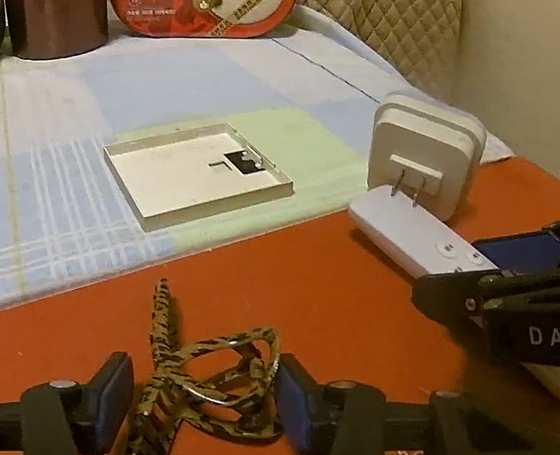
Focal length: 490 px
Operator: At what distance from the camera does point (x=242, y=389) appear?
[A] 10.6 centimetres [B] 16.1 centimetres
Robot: [B] 16.1 centimetres
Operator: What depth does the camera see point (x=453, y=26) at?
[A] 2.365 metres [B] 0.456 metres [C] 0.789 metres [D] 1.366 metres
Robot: [C] 0.789 metres
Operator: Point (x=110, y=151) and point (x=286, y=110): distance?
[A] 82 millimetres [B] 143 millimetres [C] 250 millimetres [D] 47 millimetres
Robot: [B] 143 millimetres
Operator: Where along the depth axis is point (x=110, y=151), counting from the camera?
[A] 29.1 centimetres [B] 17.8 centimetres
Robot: [A] 29.1 centimetres
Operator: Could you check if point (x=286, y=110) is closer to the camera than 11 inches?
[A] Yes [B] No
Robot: [B] No
